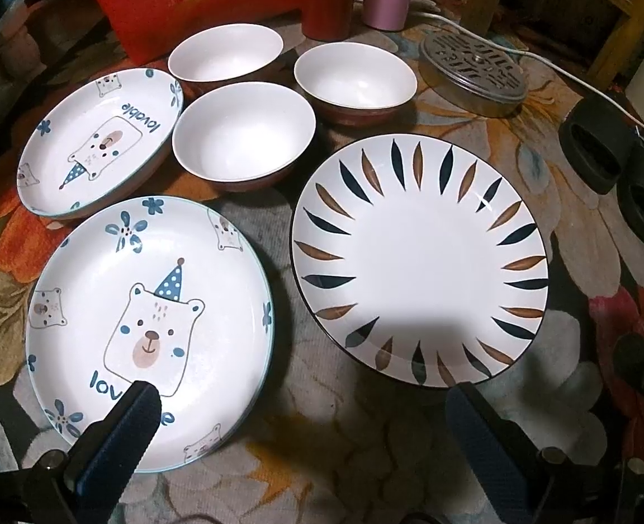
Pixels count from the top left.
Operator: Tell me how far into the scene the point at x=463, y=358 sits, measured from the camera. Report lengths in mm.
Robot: 217 mm
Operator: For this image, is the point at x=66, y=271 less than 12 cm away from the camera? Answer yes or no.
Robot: no
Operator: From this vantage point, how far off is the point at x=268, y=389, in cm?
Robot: 21.5 cm
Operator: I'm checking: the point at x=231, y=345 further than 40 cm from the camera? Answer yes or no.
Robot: no
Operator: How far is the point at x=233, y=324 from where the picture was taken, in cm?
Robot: 22.0 cm
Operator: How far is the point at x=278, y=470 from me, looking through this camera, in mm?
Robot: 193 mm
